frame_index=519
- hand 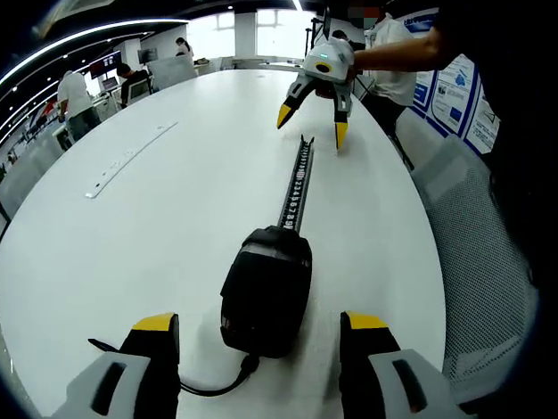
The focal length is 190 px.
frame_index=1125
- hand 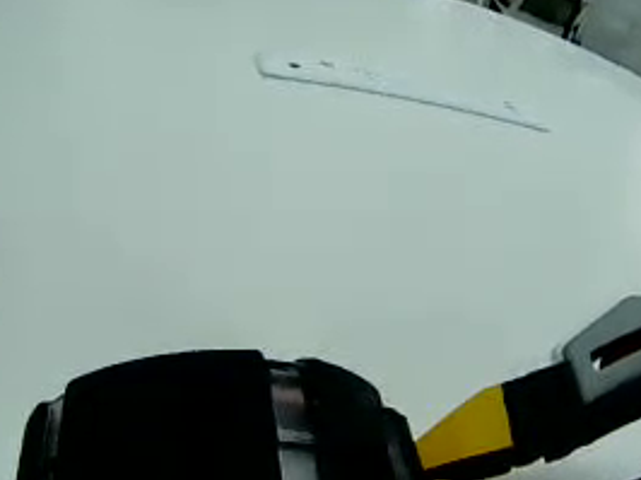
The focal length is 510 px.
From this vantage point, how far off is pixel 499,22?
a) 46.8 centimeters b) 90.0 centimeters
b) 90.0 centimeters

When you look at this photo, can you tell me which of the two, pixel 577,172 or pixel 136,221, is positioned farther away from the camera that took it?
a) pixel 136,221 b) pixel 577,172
b) pixel 577,172

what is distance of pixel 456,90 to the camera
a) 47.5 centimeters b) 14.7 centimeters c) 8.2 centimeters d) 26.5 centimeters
a) 47.5 centimeters

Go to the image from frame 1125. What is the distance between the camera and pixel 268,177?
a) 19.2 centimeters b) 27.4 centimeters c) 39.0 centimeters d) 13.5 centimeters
b) 27.4 centimeters

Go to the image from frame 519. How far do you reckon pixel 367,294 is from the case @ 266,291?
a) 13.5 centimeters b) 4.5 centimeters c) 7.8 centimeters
a) 13.5 centimeters

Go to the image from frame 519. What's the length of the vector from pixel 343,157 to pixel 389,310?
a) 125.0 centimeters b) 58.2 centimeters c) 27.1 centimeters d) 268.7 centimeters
c) 27.1 centimeters

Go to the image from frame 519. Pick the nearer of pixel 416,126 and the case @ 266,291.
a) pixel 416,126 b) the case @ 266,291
b) the case @ 266,291

